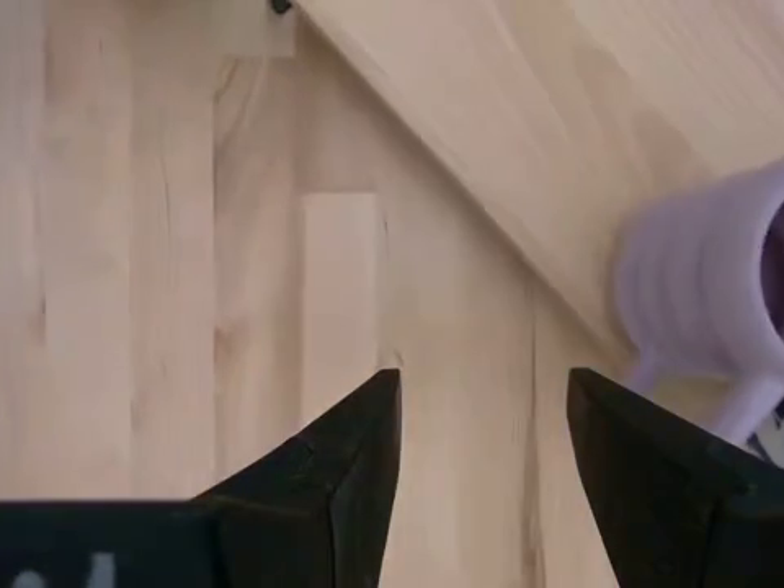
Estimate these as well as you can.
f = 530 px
(1) Would a gripper nudging the handle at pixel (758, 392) straight to the image's closest side edge push it right or left?
Solution: right
(2) If the photo were rotated a quarter turn clockwise, would the handle end up nearer the top or bottom?
Solution: bottom
